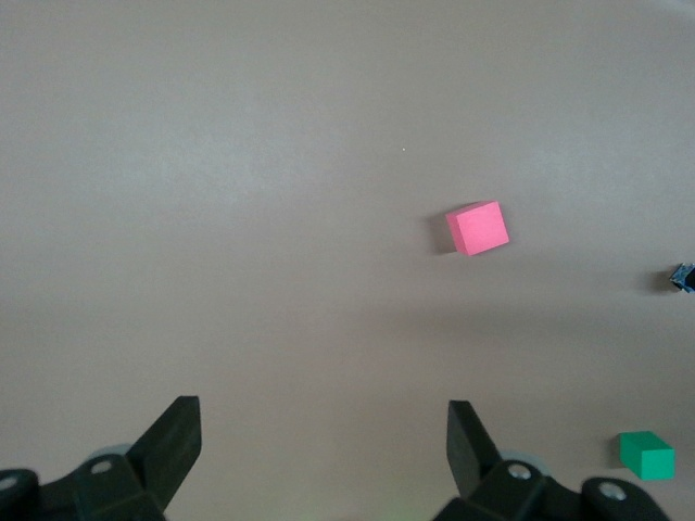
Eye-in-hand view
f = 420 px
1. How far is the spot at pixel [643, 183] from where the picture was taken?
The depth is 62.2 cm.
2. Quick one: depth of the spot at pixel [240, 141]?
The spot at pixel [240, 141] sits about 61.4 cm away.
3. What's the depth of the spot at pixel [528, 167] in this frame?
I'd estimate 61.9 cm.
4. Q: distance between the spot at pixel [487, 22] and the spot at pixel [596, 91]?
That's roughly 18.8 cm.
